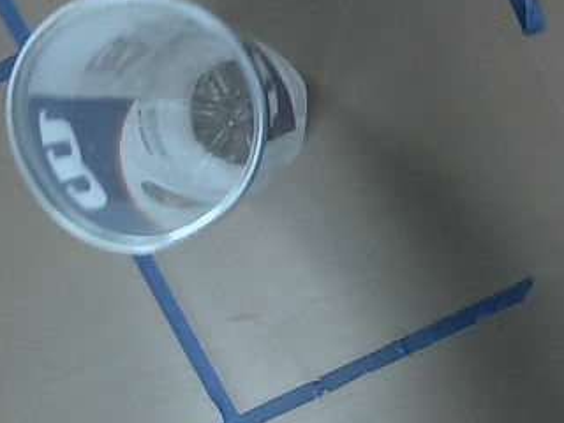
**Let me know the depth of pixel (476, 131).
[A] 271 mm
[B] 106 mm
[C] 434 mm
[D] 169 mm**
C

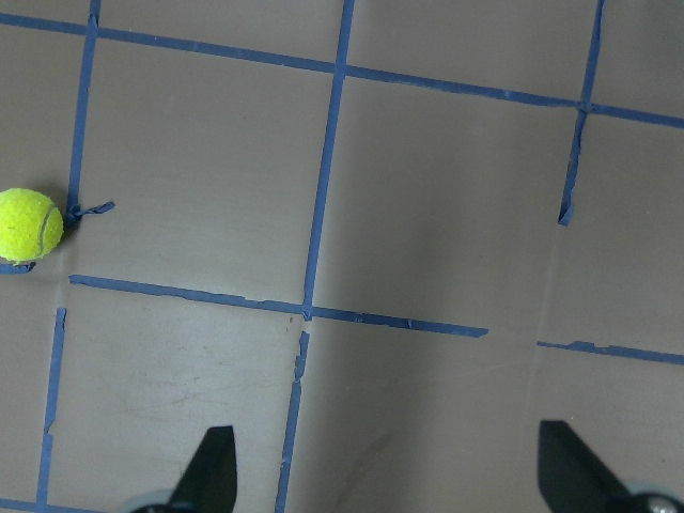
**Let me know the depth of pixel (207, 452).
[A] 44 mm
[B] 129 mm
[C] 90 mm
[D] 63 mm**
B

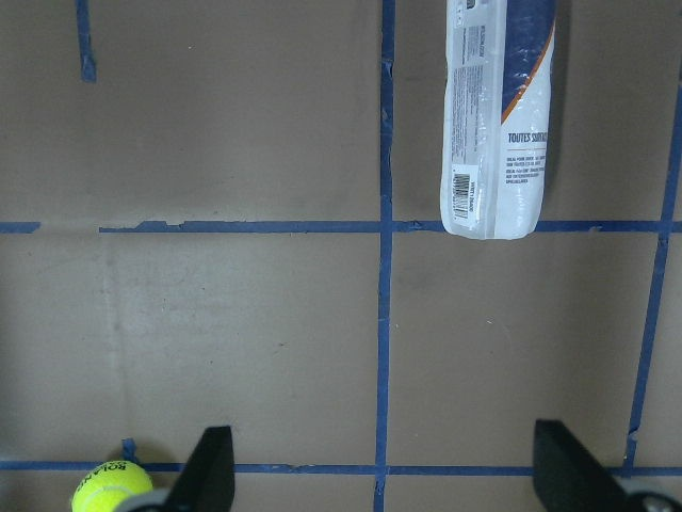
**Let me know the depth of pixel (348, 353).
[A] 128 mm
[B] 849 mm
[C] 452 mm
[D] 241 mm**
C

